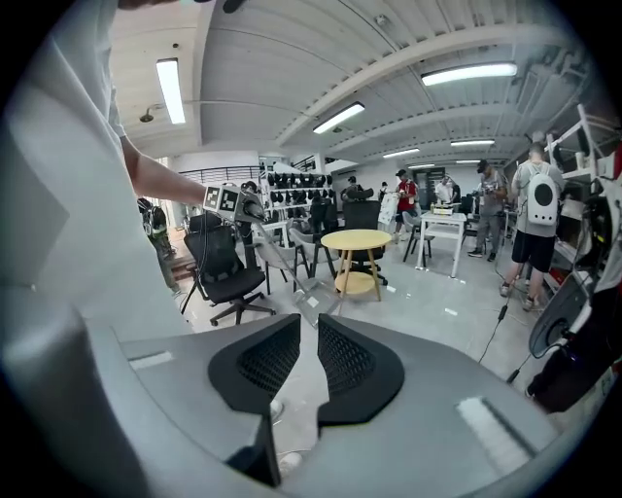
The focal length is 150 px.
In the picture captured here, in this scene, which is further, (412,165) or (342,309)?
(412,165)

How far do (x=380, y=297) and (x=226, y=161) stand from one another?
861.7cm

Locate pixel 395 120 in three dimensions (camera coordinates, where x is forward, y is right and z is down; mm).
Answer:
(2481, 1956, -2815)

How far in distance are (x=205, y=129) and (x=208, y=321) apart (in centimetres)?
338.3

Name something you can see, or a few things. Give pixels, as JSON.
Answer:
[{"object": "dustpan", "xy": [308, 299]}]

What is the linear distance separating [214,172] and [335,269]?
7.658 metres

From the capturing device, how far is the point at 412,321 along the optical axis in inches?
40.65

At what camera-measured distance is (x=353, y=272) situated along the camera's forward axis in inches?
58.83

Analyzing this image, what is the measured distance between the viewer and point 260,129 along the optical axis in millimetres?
2727

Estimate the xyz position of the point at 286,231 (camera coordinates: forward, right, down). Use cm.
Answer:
(252.1, -41.4, -18.6)

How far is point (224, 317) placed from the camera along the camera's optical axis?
1325 mm

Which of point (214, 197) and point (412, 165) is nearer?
point (214, 197)

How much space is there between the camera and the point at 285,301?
5.215 feet

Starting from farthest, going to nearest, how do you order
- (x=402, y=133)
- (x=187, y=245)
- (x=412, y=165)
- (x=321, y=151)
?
1. (x=412, y=165)
2. (x=321, y=151)
3. (x=402, y=133)
4. (x=187, y=245)

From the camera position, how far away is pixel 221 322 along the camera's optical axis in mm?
1255

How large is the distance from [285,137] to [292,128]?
1.169 feet

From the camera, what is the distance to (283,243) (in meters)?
2.684

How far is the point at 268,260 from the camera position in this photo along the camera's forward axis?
1.422m
